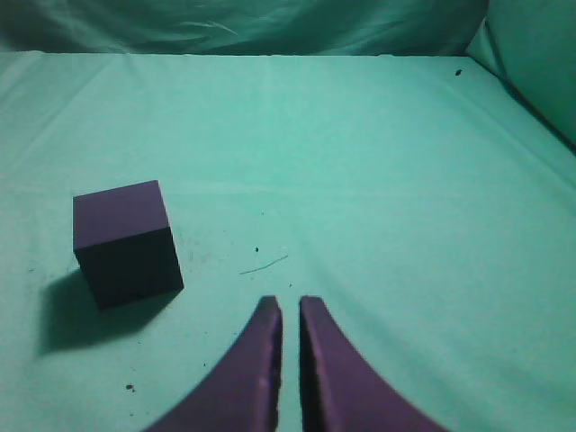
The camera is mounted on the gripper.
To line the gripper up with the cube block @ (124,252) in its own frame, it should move 0.096 m left and 0.067 m down.
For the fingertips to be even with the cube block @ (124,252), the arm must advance 0.135 m.
